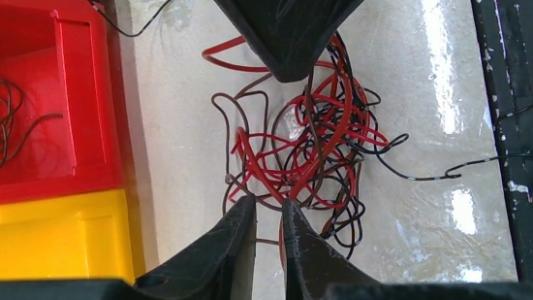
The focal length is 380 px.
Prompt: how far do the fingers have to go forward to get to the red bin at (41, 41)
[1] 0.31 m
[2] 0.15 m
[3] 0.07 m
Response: 2

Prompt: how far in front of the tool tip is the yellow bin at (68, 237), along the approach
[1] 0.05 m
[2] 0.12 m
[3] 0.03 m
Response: 1

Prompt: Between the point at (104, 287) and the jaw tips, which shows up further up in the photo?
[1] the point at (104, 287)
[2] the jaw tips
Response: 2

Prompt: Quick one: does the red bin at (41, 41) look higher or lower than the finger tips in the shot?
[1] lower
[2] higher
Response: 2

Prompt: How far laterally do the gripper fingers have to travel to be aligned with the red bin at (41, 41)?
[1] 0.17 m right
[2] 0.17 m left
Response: 2

